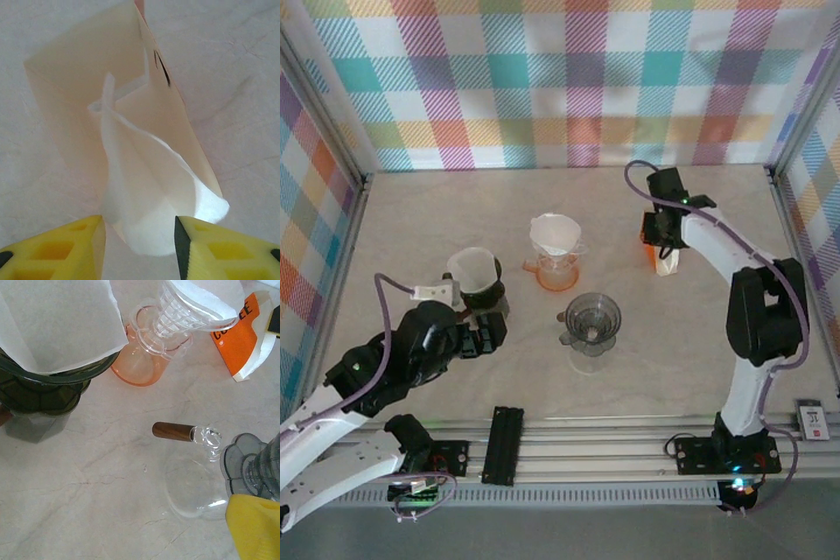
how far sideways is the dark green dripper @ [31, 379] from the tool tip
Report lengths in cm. 4.6cm left
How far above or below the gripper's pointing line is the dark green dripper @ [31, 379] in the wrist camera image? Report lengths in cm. 3.6cm up
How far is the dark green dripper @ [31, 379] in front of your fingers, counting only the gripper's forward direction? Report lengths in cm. 6.1cm
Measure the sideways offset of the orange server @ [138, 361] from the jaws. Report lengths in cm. 5.0cm right
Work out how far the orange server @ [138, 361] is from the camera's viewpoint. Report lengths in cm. 39.2cm
